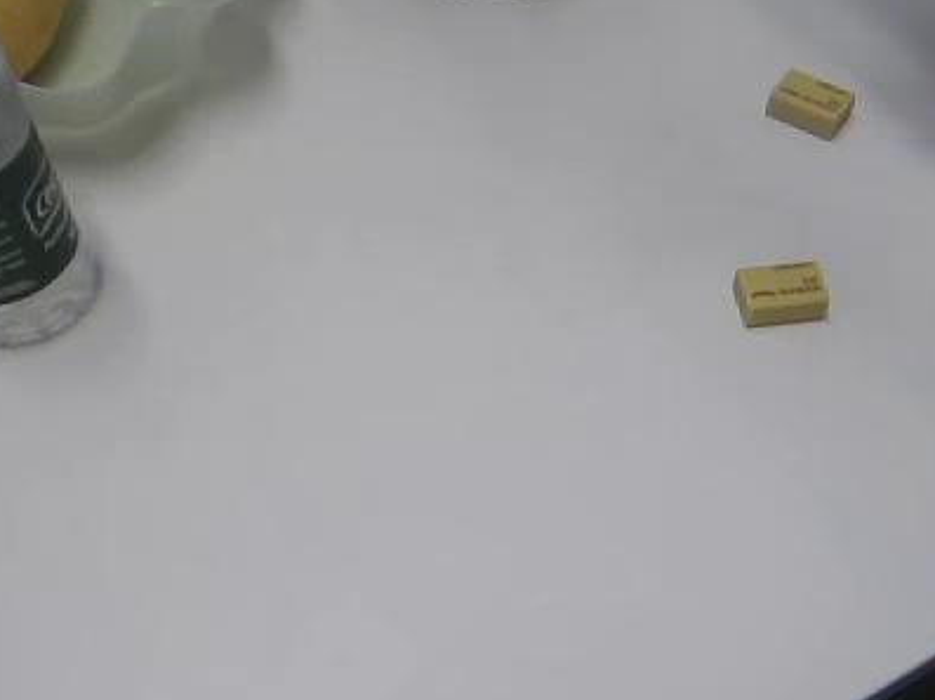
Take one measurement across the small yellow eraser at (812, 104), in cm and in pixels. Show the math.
Actual span ≈ 3.4 cm
Edge pixels: (774, 89), (846, 119)
Span in pixels = √((846 − 774)² + (119 − 89)²) = 78 px
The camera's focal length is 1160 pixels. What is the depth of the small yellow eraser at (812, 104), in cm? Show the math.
Depth = focal length × actual span ÷ span in pixels = 1160 × 3.4 ÷ 78 = 50.6 cm
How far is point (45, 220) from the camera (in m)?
0.410
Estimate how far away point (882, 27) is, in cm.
54.6
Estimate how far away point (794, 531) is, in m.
0.395
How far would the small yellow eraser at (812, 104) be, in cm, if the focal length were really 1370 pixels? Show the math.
Depth = focal length × actual span ÷ span in pixels = 1370 × 3.4 ÷ 78 = 59.7 cm
